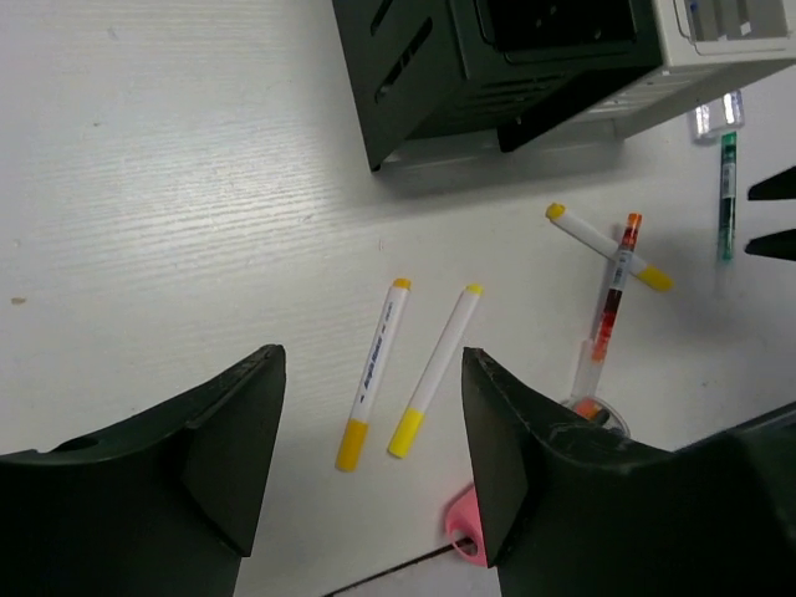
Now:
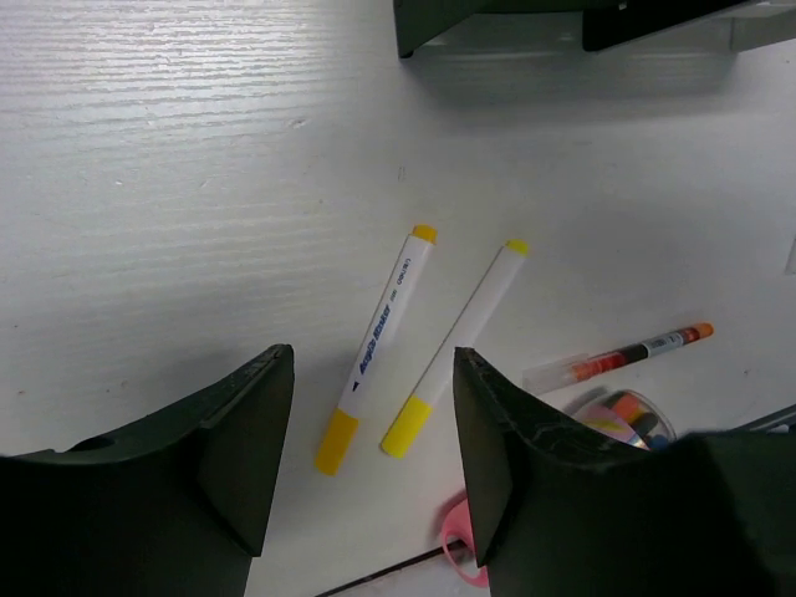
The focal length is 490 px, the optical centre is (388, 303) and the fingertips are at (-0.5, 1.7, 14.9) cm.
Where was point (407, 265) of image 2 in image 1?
[391, 307]
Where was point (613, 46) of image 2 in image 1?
[522, 146]
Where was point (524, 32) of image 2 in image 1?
[456, 146]
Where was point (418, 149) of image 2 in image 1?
[390, 228]
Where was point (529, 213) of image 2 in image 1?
[479, 264]
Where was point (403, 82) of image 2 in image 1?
[375, 186]
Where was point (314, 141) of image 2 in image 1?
[317, 229]
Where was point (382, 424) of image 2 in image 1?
[387, 430]
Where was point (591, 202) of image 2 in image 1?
[527, 253]
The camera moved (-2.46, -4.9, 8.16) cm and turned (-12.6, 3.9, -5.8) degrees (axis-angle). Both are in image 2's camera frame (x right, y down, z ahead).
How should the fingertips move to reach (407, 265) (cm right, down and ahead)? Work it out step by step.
Same point in image 1: (391, 307)
Lens distortion: small
Corrected for the turn = (391, 307) rotated by (12.6, -3.9, 5.8) degrees = (362, 196)
Shift in y = 196 - 265 = -69 px
Pixels from centre = 196 - 303 = -107 px
Depth = (focal length * move down - pixels from centre * move ahead) / shift = (490 * (-4.9) - (-107) * 8.16) / (-69) = (-2401 - (-873.12)) / (-69) = -1527.88 / (-69) = 22.1 cm
Right of the camera = (x - centre x) * depth / focal length = (407 - 388) * 22.1 / 490 = 0.9 cm
Down from the camera = (y - centre y) * depth / focal length = (265 - 303) * 22.1 / 490 = -1.7 cm
From the fingertips = (right, down, depth) - fingertips = (0.9, -1.7, 22.1) - (-0.5, 1.7, 14.9) = (1.4, -3.4, 7.2) cm
Between the fingers? no
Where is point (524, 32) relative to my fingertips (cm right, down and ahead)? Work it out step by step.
Same point in image 1: (456, 146)
Lens distortion: small
Corrected for the turn = (456, 146) rotated by (12.6, -3.9, 5.8) degrees = (450, 25)
Shift in x = 450 - 524 = -74 px
Pixels from centre = 450 - 388 = 62 px
Depth = (focal length * move right - pixels from centre * move ahead) / shift = (490 * (-2.46) - 62 * 8.16) / (-74) = (-1205.4 - 505.92) / (-74) = -1711.32 / (-74) = 23.1 cm
Right of the camera ≈ 6.5 cm
Down from the camera ≈ -12.9 cm
From the fingertips = (right, down, depth) - fingertips = (6.5, -12.9, 23.1) - (-0.5, 1.7, 14.9) = (7.0, -14.6, 8.2) cm
Between the fingers? no
